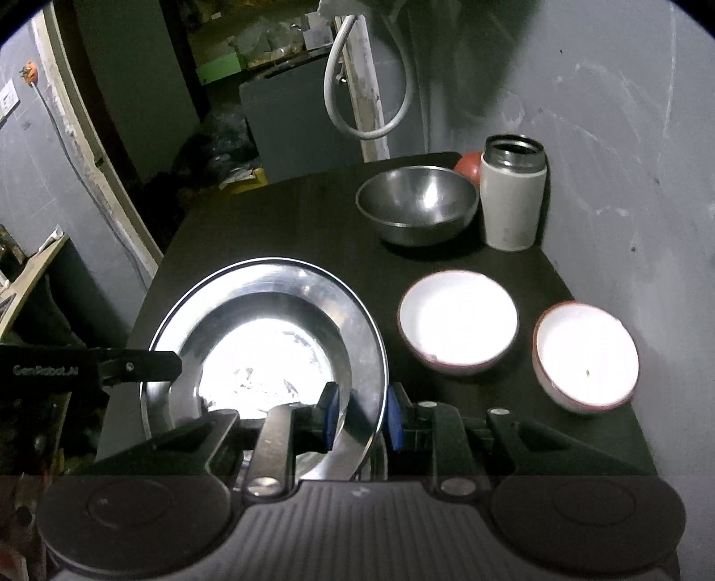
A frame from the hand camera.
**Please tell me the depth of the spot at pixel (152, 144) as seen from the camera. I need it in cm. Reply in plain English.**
The camera is 134.9 centimetres from the spot at pixel (152, 144).

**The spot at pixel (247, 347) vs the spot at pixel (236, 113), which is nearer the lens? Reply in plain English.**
The spot at pixel (247, 347) is closer to the camera.

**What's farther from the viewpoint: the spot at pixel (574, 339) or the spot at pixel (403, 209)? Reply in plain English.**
The spot at pixel (403, 209) lies farther out.

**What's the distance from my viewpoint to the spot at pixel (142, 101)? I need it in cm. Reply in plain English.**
Approximately 118.6 centimetres.

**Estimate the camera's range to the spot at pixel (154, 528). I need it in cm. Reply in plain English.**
I'd say 3.6 centimetres.

